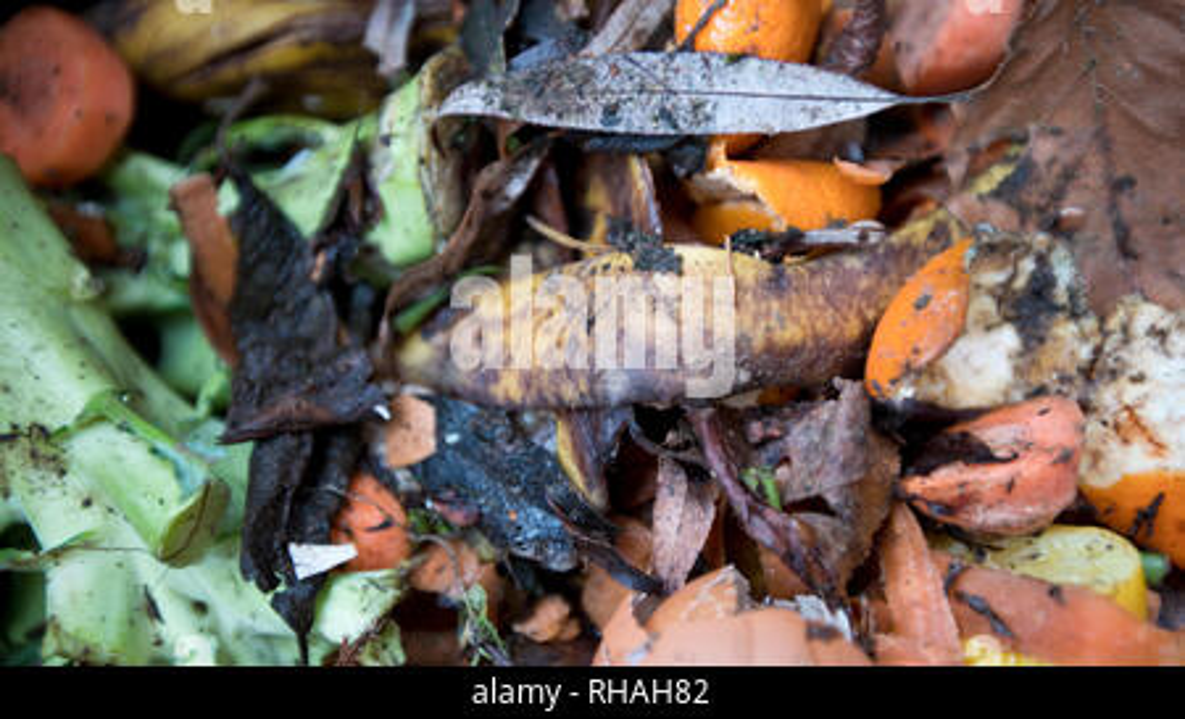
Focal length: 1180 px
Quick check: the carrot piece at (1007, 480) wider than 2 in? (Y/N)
N
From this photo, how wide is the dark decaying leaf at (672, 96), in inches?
0.9 in
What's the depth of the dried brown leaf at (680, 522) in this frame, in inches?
12.2 in
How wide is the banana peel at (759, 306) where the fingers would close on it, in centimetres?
4.0 cm
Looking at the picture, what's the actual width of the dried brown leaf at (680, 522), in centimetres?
1.5 cm
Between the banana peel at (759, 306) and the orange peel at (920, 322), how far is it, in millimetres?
41 mm
